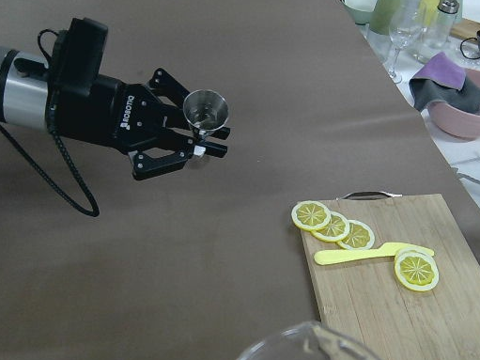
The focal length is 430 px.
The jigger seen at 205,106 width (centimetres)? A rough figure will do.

A gripper closing on the jigger seen at 205,106 needs an opening of about 5 centimeters.

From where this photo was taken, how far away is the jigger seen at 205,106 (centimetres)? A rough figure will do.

The picture puts the jigger seen at 205,106 at a depth of 52 centimeters.

